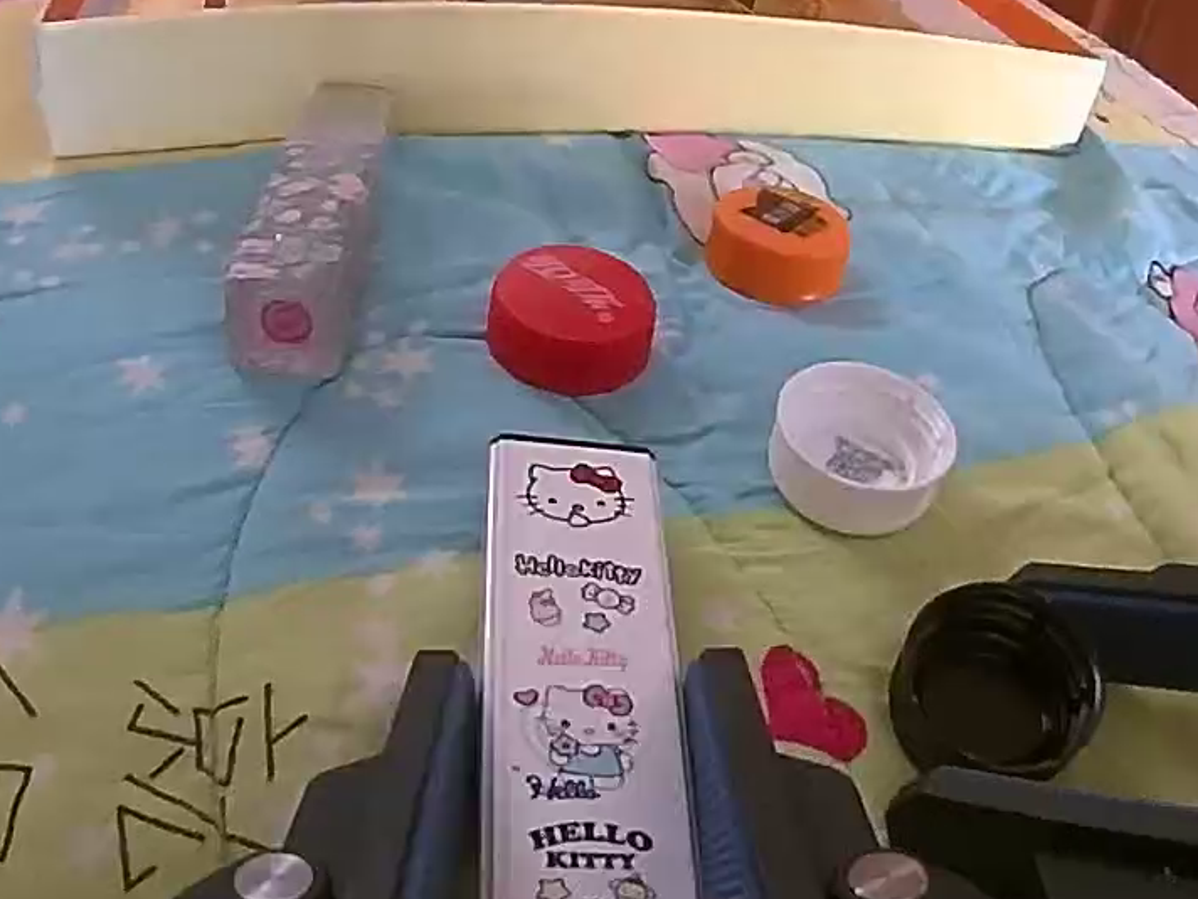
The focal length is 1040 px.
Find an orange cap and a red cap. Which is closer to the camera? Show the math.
Orange cap: pixel (776, 244), depth ~ 20.3 cm
Red cap: pixel (571, 320), depth ~ 17.7 cm
Depths: 17.7 < 20.3
Closer: red cap
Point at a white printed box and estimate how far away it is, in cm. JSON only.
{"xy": [589, 859], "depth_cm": 10.7}
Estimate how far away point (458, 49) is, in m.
0.228
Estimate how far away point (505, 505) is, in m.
0.139
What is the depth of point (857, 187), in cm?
25.2
